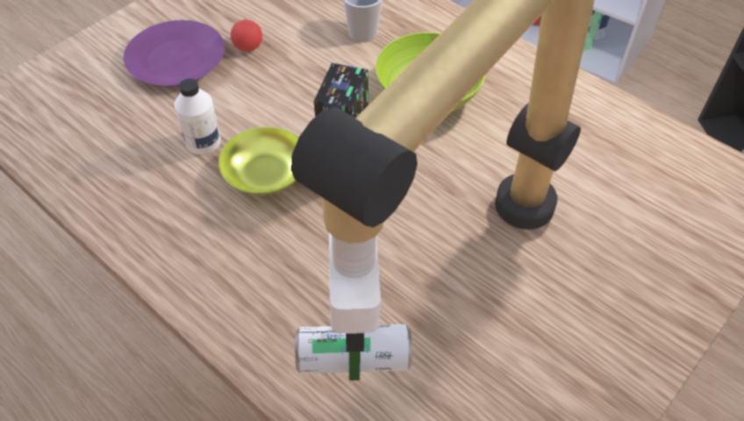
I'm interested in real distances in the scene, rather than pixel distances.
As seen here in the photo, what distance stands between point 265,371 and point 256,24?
0.700 m

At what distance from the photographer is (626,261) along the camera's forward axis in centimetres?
112.2

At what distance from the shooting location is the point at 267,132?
49.21 inches

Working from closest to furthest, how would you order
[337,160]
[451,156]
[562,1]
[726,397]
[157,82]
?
[337,160], [562,1], [451,156], [157,82], [726,397]

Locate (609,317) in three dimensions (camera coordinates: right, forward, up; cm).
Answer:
(34.6, 106.1, -15.7)

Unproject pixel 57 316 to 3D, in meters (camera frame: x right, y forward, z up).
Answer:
(-0.785, 1.819, -0.264)

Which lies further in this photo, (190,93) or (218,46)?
(218,46)

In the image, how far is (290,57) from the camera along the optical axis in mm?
1413

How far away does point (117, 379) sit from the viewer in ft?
5.628

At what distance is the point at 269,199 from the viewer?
119.6 cm

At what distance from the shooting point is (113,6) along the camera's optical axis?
258.9 cm

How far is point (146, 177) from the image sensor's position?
1.224 metres

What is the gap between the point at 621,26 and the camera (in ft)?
8.237

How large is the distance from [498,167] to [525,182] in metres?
0.142

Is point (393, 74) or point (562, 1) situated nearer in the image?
point (562, 1)

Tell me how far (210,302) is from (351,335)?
1.358ft

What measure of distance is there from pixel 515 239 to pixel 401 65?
41.9 cm
